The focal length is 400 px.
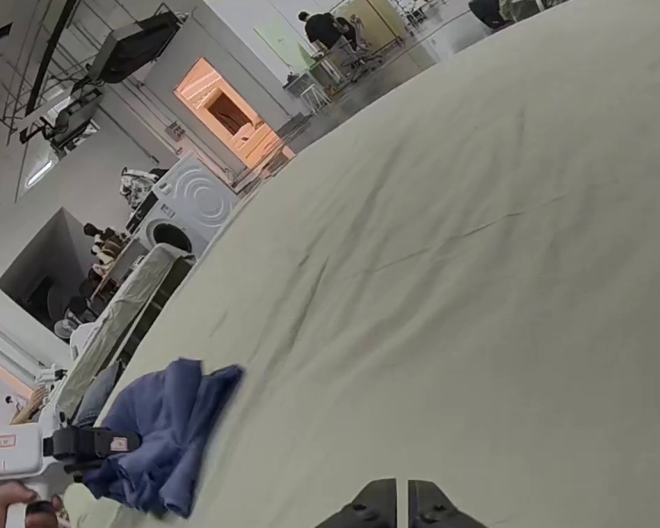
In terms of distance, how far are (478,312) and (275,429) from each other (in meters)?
0.180

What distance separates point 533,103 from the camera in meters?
0.388

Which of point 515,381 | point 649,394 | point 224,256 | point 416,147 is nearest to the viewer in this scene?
point 649,394

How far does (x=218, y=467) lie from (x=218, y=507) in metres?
0.043

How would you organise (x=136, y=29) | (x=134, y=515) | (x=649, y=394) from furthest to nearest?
(x=136, y=29), (x=134, y=515), (x=649, y=394)

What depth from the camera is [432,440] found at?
0.610 feet

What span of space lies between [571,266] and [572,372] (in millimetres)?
72

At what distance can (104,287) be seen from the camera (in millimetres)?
3174

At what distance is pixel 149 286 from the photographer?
6.329 ft

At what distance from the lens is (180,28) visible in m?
5.585

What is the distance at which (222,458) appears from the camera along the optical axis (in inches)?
12.42

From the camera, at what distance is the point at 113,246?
9.926 ft

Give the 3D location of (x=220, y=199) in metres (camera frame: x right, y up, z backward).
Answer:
(-0.829, 0.494, -2.939)

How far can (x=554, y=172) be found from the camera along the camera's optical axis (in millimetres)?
274

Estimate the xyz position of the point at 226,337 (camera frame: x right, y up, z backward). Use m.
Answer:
(-0.140, -0.095, -0.515)

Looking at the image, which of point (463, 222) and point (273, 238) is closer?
point (463, 222)

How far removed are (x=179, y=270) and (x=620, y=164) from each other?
2.160 meters

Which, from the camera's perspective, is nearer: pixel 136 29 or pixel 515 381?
pixel 515 381

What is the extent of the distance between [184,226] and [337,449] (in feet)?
8.874

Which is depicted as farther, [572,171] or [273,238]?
[273,238]

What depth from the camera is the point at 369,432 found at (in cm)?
22.2

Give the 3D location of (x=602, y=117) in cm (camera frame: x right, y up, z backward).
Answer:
(23.2, 14.0, -28.0)

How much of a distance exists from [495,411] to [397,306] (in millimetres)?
133
